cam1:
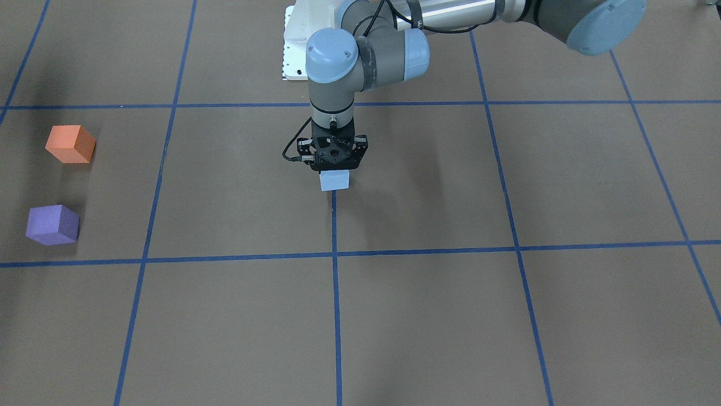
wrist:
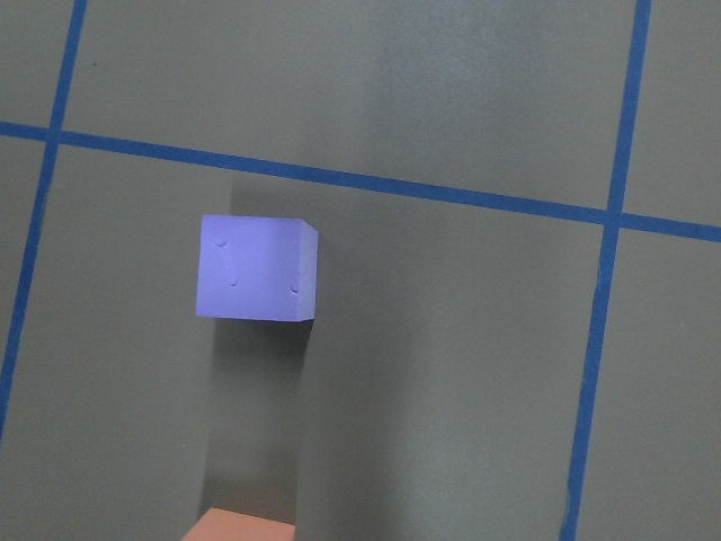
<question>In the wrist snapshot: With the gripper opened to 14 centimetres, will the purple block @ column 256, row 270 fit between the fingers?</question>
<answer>Yes.</answer>
